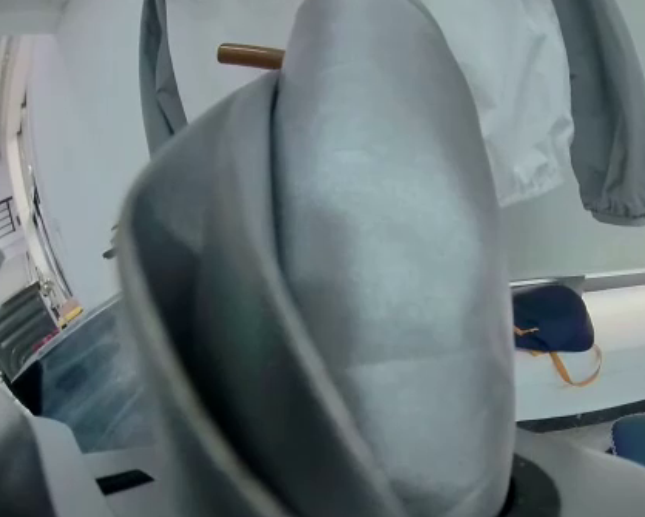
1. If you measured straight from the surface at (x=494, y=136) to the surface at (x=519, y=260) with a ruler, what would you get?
About 49.4 cm.
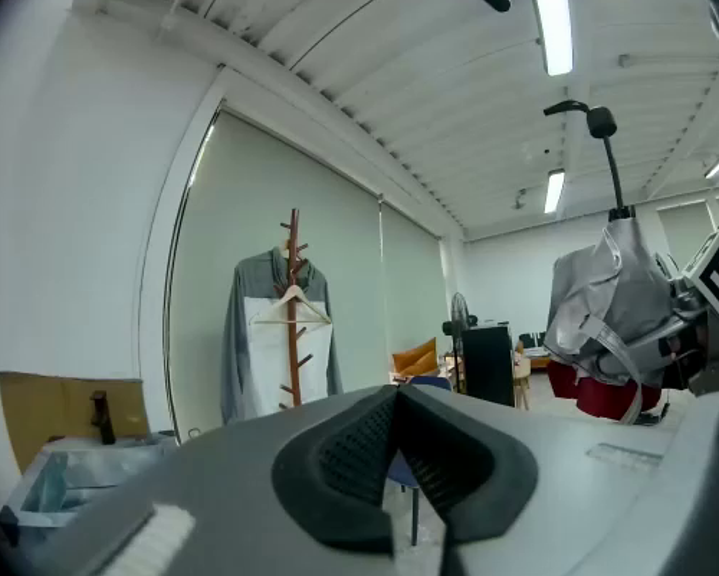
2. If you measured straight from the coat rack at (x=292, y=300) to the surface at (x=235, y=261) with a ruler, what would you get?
About 53.6 cm.
